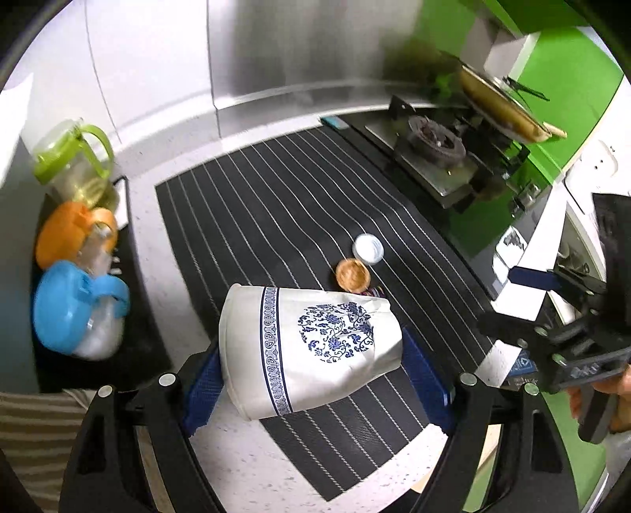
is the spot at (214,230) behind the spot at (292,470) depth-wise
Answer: Yes
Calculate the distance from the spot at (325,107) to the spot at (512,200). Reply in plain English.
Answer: Somewhere around 0.432 m.
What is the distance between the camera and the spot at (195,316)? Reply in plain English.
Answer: Somewhere near 0.211 m.
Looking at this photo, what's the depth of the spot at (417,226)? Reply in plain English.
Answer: It's about 0.297 m away.
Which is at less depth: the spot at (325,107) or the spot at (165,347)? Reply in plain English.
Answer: That would be the spot at (165,347).
